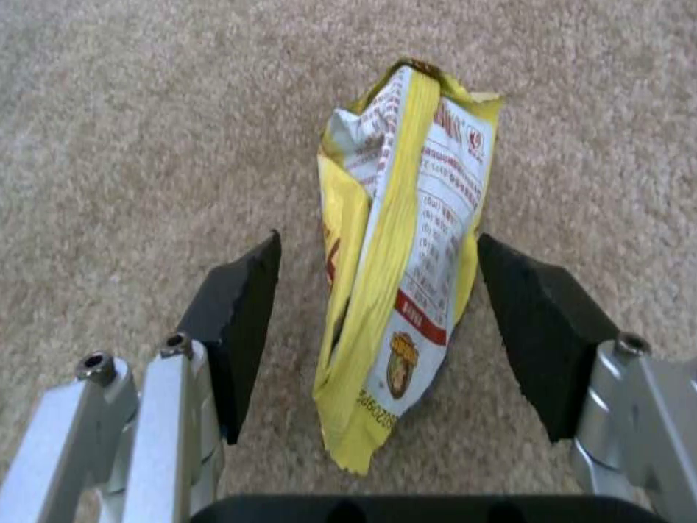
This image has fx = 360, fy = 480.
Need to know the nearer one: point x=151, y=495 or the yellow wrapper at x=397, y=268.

Point x=151, y=495.

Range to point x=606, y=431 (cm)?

7.4 centimeters.

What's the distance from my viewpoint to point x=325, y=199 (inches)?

4.9 inches.

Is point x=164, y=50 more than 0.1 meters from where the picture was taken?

Yes.

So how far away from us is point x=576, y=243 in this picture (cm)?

13.5 centimeters.

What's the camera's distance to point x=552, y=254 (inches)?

5.3 inches.

